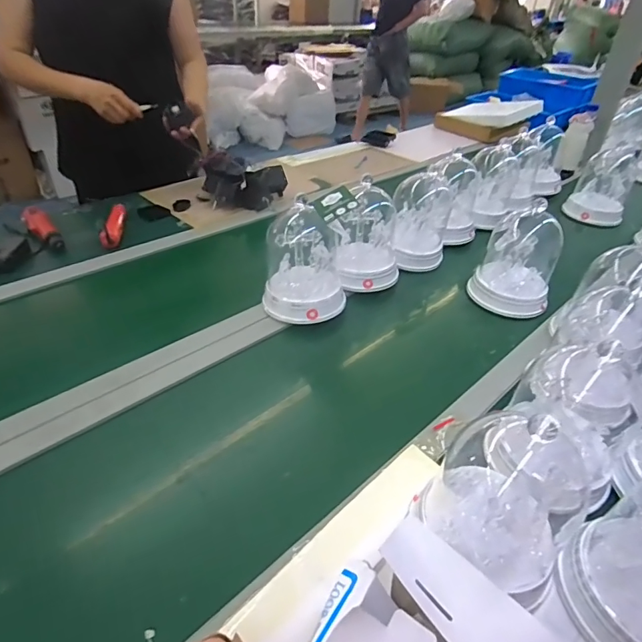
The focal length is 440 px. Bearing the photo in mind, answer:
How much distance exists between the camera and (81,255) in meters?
0.970

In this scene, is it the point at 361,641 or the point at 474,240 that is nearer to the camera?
the point at 361,641

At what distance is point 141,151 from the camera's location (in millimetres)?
1252

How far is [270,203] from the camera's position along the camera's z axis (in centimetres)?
114.9

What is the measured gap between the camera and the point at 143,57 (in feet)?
3.933

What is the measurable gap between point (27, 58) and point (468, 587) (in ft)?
4.283

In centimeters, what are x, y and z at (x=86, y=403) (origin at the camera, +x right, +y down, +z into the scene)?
(-34.0, 11.9, 64.0)

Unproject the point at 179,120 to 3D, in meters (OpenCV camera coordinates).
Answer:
(-0.340, -0.483, 1.064)

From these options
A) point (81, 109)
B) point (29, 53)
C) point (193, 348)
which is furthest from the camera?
point (81, 109)

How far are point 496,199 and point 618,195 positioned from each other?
371mm

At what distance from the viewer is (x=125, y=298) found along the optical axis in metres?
1.228

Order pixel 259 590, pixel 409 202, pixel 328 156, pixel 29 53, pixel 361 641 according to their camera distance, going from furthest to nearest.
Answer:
pixel 328 156 > pixel 29 53 > pixel 409 202 > pixel 259 590 > pixel 361 641

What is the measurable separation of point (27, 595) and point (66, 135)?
1.098 metres

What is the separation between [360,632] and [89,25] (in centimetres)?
140.5

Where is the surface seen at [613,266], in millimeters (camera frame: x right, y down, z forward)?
(479, -89, 722)

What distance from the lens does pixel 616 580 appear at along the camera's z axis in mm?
443

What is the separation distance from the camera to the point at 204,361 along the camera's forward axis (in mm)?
749

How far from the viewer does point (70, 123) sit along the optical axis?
119.0 cm

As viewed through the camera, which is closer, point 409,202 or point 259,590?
point 259,590

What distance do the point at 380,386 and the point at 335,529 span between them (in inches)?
23.42

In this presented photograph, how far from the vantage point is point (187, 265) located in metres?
1.282

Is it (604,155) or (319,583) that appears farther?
(604,155)

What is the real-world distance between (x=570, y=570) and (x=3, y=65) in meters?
1.404
